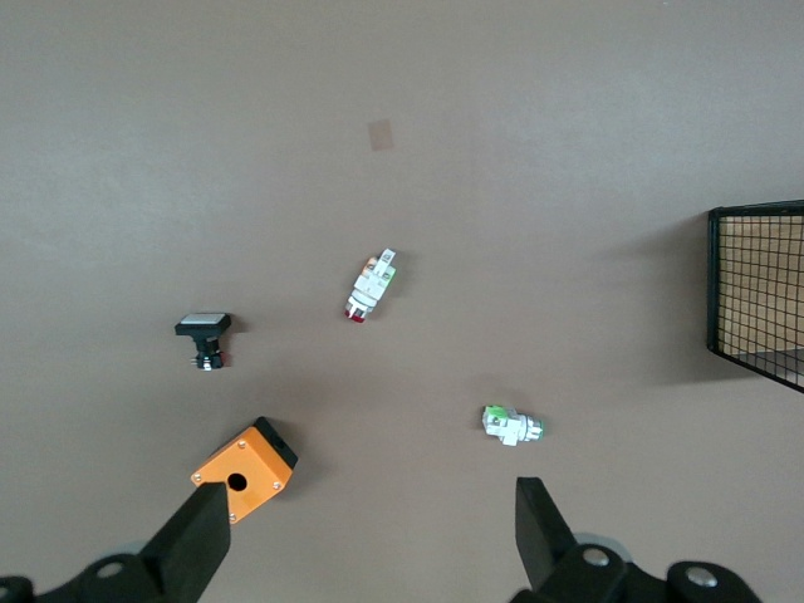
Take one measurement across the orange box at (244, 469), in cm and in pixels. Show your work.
Actual span ≈ 7.6 cm
Endpoints: (224, 445), (269, 499)
Apparent span = √((269 - 224)² + (499 - 445)²) = 70 px
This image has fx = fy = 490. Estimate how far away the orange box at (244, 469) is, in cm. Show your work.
Depth = focal length × actual span / apparent span = 490 × 7.6 / 70 = 53.2 cm
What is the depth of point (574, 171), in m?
0.510
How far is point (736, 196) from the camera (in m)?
0.510
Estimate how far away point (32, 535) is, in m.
0.606
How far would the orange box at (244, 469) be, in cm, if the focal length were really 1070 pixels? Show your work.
Depth = focal length × actual span / apparent span = 1070 × 7.6 / 70 = 116.2 cm
